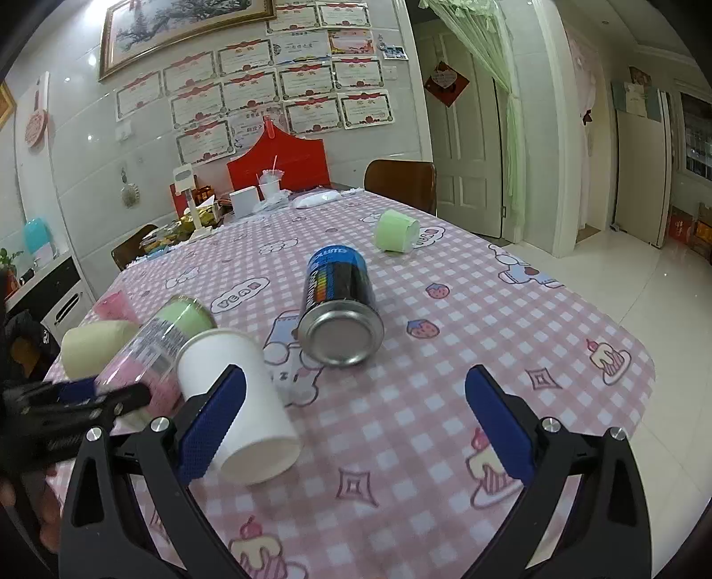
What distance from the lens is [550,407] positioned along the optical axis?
0.14 metres

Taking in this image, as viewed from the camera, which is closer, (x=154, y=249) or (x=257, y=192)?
(x=154, y=249)

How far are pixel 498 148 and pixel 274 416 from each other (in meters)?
2.28

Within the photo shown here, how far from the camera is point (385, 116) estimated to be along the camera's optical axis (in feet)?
4.05

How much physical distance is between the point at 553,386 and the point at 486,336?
0.08m

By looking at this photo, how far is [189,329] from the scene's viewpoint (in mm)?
214

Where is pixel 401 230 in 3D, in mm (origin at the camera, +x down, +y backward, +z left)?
(-80, -357, -64)

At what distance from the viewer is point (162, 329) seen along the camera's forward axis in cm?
19.3

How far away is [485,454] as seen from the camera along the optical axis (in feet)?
0.43

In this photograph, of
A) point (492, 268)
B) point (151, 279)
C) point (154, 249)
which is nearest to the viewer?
point (492, 268)

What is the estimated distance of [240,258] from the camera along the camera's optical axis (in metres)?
0.49

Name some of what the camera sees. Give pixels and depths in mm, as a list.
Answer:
- white paper cup (261,416): 130 mm
- light green cup (396,232): 359 mm

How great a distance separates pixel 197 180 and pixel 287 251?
0.98 m

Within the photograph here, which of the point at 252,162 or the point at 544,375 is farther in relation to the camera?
the point at 252,162

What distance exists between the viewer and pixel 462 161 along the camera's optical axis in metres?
2.00

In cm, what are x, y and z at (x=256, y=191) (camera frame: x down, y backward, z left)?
(-33.3, -84.0, 32.6)

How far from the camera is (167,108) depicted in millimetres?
850

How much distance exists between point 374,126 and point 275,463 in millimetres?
1472
